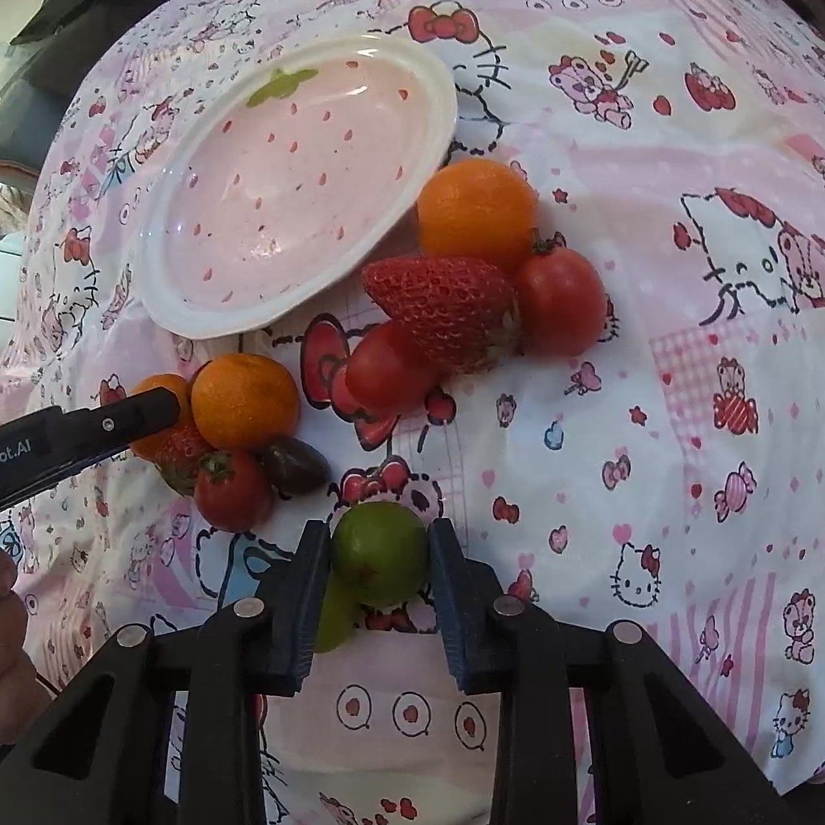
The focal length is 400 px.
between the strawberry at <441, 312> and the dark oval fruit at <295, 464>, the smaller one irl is the dark oval fruit.
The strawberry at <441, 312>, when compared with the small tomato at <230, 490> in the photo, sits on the right.
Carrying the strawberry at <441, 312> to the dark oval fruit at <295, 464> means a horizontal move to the left in the frame.
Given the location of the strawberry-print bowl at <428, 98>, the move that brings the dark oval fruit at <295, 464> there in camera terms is 5.1cm right, 16.1cm up and 0.6cm back.
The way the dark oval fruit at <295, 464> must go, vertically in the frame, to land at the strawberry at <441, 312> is up.
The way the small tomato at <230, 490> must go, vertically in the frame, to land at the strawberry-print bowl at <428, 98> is up.
